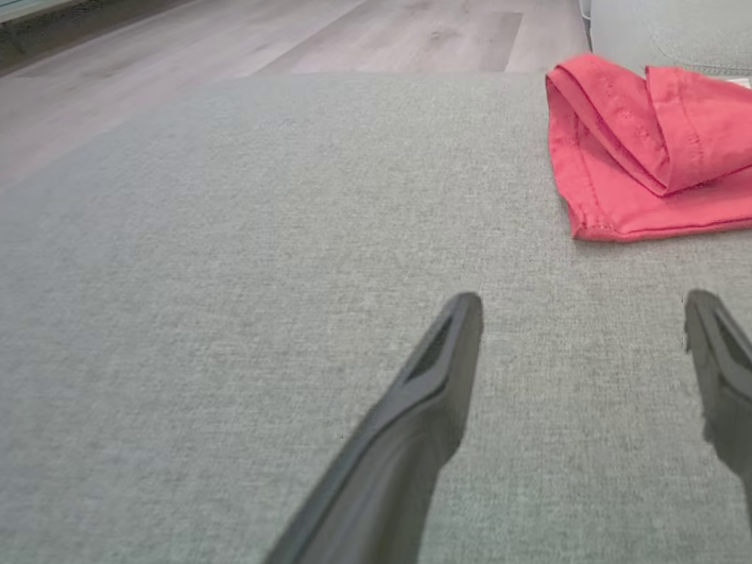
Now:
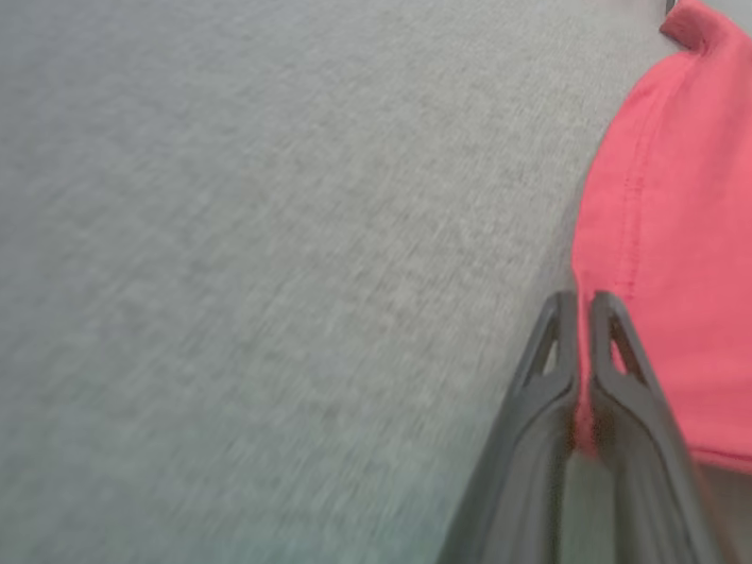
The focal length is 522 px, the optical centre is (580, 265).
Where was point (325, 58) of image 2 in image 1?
[288, 189]
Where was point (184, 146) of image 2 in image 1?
[217, 269]
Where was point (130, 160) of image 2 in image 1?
[189, 287]
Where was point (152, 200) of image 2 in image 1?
[209, 302]
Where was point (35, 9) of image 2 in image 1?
[99, 227]
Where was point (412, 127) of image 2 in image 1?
[355, 209]
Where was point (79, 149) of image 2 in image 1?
[157, 291]
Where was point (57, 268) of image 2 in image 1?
[169, 351]
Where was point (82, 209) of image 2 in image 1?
[171, 320]
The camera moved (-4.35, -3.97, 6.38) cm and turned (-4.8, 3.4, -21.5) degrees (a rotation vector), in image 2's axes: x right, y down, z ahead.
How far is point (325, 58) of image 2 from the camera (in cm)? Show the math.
Same point in image 1: (288, 189)
Lens distortion: small
Without the rotation = (288, 189) rotated by (4.8, -3.4, 21.5) degrees = (299, 27)
Disparity in y = 27 - 58 = -31 px
Pixels from centre = 27 - 265 = -238 px
Depth = (focal length * move down - pixels from centre * move ahead) / disparity = (522 * (-3.97) - (-238) * 6.38) / (-31) = (-2072.34 - (-1518.44)) / (-31) = -553.9 / (-31) = 17.9 cm
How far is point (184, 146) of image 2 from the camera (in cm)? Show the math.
Same point in image 1: (217, 269)
Lens distortion: too large to triangulate
Depth: about 12.7 cm
